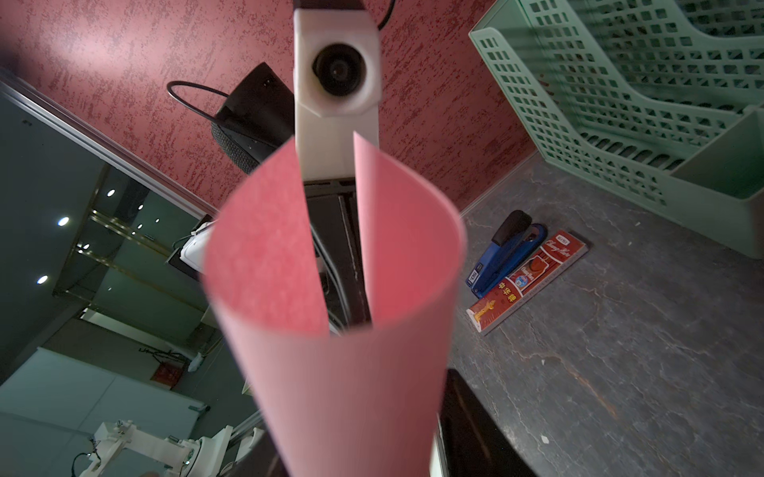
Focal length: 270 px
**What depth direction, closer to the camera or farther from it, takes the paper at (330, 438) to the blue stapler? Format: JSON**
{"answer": "farther"}

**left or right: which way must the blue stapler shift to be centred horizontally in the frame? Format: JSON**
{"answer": "left"}

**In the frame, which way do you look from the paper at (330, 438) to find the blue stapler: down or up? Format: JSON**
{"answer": "up"}

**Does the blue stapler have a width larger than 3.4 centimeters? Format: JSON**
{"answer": true}

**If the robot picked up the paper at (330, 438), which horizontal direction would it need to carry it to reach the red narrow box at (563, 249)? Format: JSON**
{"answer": "right"}

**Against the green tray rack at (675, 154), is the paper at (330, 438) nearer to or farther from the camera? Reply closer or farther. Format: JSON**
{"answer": "closer"}

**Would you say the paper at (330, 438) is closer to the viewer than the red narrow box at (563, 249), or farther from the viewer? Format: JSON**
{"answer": "closer"}

